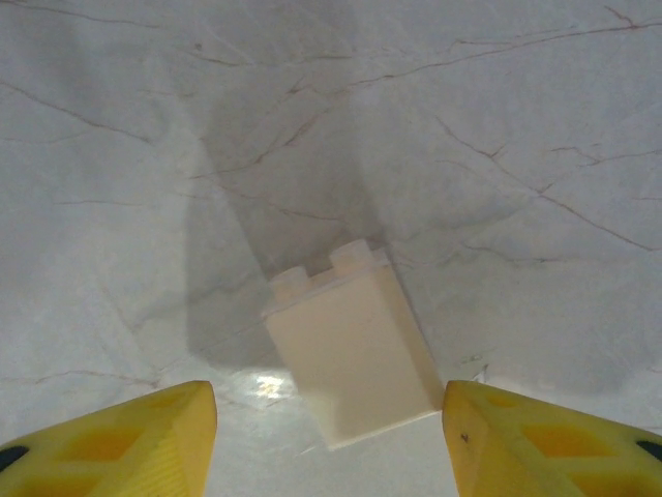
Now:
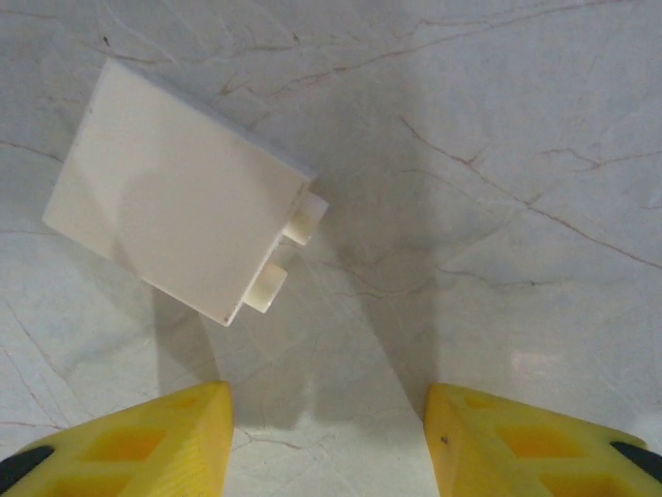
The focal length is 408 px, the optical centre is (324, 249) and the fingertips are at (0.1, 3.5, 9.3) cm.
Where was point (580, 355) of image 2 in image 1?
[581, 324]
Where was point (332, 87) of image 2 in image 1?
[382, 90]
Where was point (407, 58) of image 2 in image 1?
[444, 69]
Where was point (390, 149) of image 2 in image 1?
[427, 143]
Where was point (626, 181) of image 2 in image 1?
[621, 176]
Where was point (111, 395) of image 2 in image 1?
[172, 349]
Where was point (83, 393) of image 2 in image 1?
[148, 347]
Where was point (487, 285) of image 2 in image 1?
[504, 260]
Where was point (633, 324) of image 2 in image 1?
[626, 298]
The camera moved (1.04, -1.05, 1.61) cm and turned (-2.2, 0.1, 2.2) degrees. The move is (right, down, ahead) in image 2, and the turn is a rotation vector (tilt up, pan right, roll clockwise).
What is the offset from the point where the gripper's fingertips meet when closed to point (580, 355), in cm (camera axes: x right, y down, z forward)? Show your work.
In image 1: (581, 324)
Lens distortion: small
Without the rotation = (581, 324) rotated by (2.2, -0.1, -2.2) degrees = (581, 298)
Shift in y = 298 - 355 = -57 px
Pixels from centre = 298 - 249 = 49 px
Depth = (focal length * move down - pixels from centre * move ahead) / shift = (408 * (-1.05) - 49 * 1.61) / (-57) = (-428.4 - 78.89) / (-57) = -507.29 / (-57) = 8.9 cm
Right of the camera = (x - centre x) * depth / focal length = (580 - 324) * 8.9 / 408 = 5.6 cm
Down from the camera = (y - centre y) * depth / focal length = (355 - 249) * 8.9 / 408 = 2.3 cm
Offset = (right, down, depth) - fingertips = (5.6, 2.3, 8.9) - (0.1, 3.5, 9.3) = (5.5, -1.2, -0.4) cm
Is that point where the fingertips would close? no
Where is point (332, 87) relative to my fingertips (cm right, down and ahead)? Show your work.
In image 1: (382, 90)
Lens distortion: small
Without the rotation = (382, 90) rotated by (2.2, -0.1, -2.2) degrees = (376, 70)
Shift in x = 376 - 332 = 44 px
Pixels from centre = 376 - 324 = 52 px
Depth = (focal length * move right - pixels from centre * move ahead) / shift = (408 * 1.04 - 52 * 1.61) / 44 = (424.32 - 83.72) / 44 = 340.6 / 44 = 7.7 cm
Right of the camera = (x - centre x) * depth / focal length = (332 - 324) * 7.7 / 408 = 0.2 cm
Down from the camera = (y - centre y) * depth / focal length = (87 - 249) * 7.7 / 408 = -3.1 cm
Offset = (right, down, depth) - fingertips = (0.2, -3.1, 7.7) - (0.1, 3.5, 9.3) = (0.1, -6.6, -1.6) cm
Is that point where the fingertips would close? no
